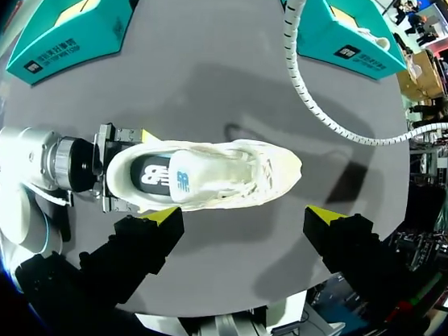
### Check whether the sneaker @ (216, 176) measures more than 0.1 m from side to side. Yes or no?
No

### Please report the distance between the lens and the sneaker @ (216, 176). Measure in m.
0.208 m

